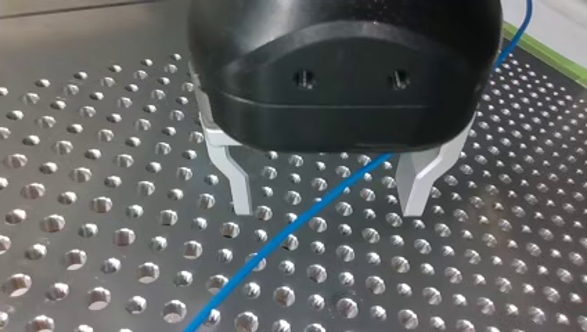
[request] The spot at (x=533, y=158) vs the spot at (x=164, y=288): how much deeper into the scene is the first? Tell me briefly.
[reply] 5 inches behind.
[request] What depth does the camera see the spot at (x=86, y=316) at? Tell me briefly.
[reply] The spot at (x=86, y=316) sits about 6 inches away.
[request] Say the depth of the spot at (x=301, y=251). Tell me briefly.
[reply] I'd estimate 8 inches.
